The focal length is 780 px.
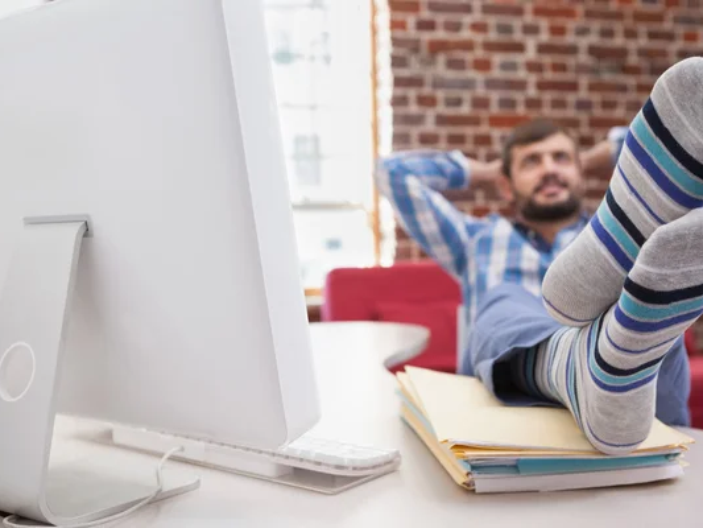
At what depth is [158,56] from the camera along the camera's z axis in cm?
57

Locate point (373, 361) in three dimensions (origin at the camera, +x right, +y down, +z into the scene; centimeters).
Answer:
(4, 18, 143)

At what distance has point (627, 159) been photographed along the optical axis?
2.40 ft

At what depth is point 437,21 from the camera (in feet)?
11.7

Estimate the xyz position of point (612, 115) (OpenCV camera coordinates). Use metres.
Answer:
(1.25, -0.71, 3.72)

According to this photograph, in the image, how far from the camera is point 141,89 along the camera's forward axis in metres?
0.59

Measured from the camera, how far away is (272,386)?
0.58 metres

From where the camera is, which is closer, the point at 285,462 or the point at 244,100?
the point at 244,100

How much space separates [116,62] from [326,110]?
308cm

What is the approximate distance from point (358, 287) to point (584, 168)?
3.21 ft

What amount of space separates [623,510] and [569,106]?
330cm

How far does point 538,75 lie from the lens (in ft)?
12.1

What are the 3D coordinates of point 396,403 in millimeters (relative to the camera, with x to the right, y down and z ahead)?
(61, 190, 1066)

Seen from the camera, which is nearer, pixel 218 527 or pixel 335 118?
pixel 218 527

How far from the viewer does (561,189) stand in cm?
218

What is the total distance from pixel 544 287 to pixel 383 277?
2306mm

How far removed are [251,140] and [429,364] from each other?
239 cm

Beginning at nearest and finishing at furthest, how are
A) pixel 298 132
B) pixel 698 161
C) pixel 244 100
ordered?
pixel 244 100 < pixel 698 161 < pixel 298 132

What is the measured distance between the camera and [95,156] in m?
0.63

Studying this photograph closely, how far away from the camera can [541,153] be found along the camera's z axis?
221cm

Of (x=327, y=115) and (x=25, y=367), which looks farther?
(x=327, y=115)

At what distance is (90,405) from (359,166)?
302cm

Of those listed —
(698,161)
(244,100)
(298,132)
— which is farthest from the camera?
(298,132)
